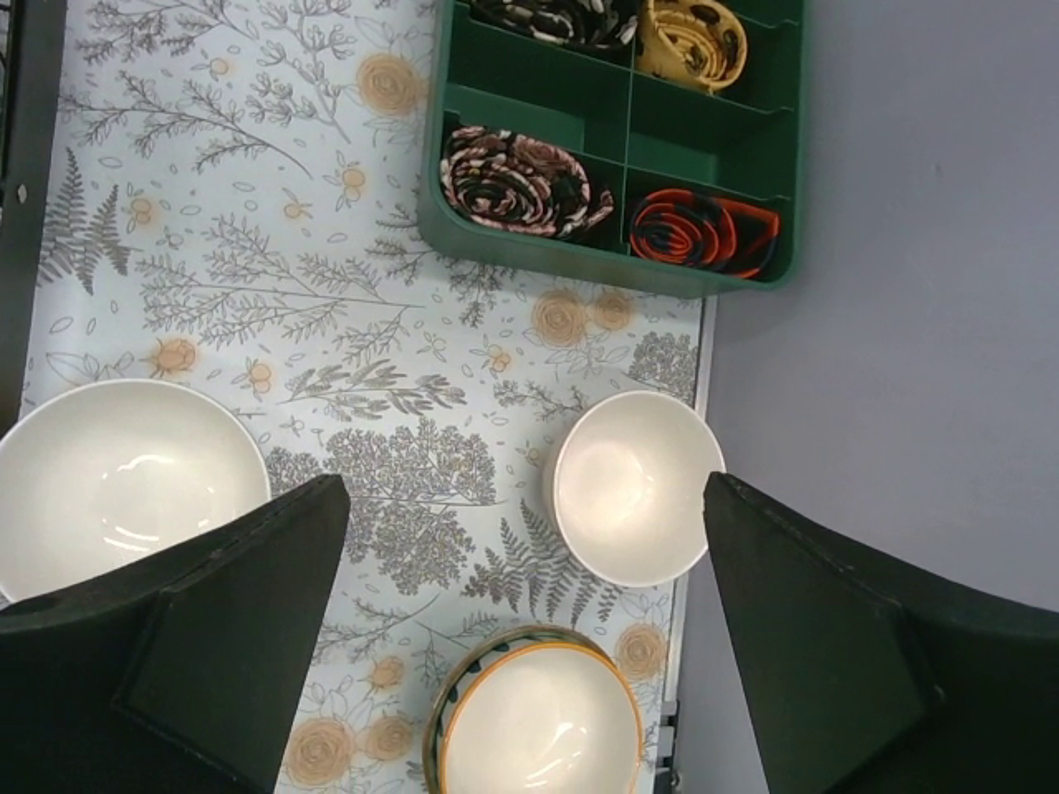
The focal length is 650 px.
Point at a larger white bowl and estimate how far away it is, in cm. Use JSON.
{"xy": [124, 480], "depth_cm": 34.5}
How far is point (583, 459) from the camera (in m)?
0.441
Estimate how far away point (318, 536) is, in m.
0.129
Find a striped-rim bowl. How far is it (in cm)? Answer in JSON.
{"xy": [538, 720], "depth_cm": 37.3}
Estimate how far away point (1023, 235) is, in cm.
31.1
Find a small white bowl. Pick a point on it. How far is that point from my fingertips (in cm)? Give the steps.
Where the fingertips would meet: at (524, 488), depth ≈ 14.9 cm
Small white bowl: at (637, 487), depth ≈ 44.6 cm
Ahead = object depth - fingertip depth = 44.6 - 14.9 = 29.7 cm
Right of the fingertips ≈ 7.5 cm
Down from the fingertips ≈ 3.8 cm
Distance = √(ahead² + right² + down²) = √(29.7² + 7.5² + 3.8²) = 30.9 cm
